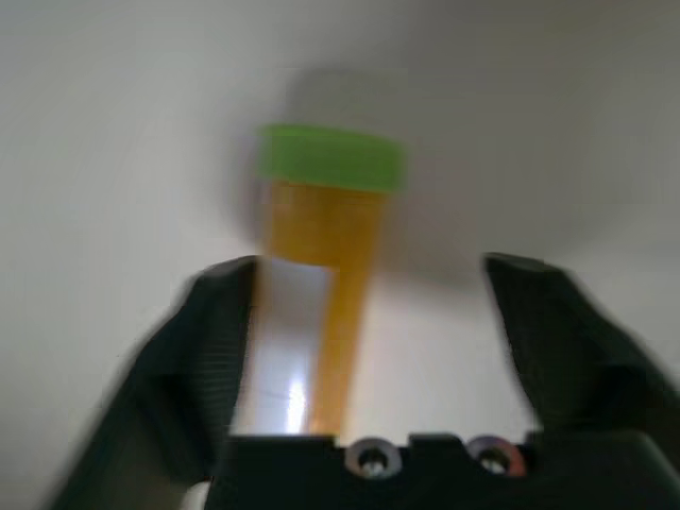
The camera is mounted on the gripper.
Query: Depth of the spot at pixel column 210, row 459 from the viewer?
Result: 2.8 in.
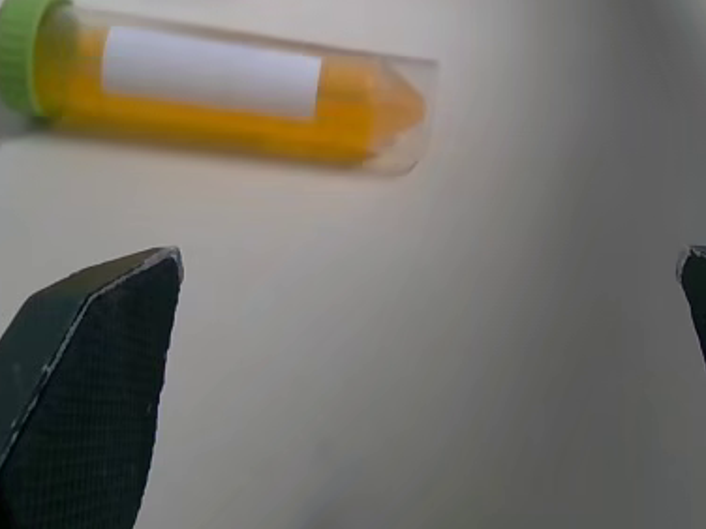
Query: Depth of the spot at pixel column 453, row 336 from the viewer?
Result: 6.7 in.
